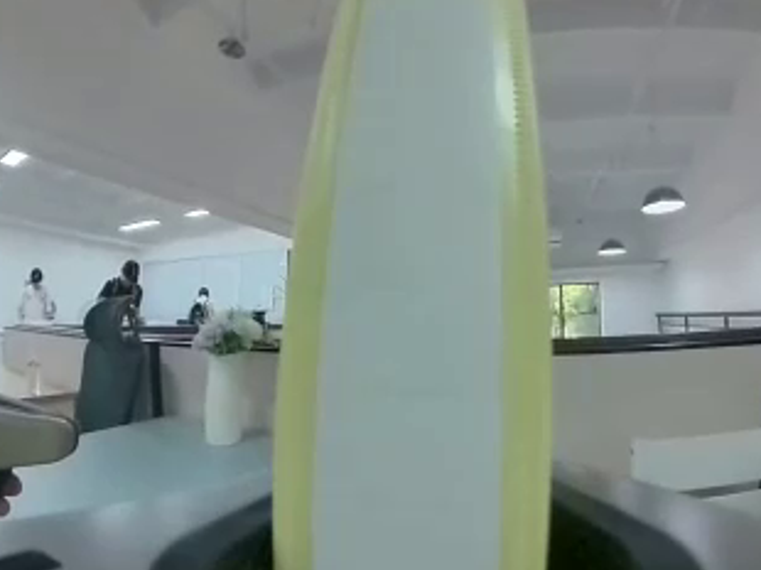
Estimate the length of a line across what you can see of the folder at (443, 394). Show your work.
Real size ≈ 4.7 cm
Opposite edges: (278, 394), (551, 394)
Apparent size = 551 − 278 = 273 px
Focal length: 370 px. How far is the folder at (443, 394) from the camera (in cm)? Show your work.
Depth = focal length × real size ÷ apparent size = 370 × 4.7 ÷ 273 = 6.4 cm
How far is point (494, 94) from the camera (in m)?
0.07
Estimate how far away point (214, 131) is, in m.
3.31
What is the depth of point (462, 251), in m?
0.06
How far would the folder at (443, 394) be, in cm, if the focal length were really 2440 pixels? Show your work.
Depth = focal length × real size ÷ apparent size = 2440 × 4.7 ÷ 273 = 42.0 cm
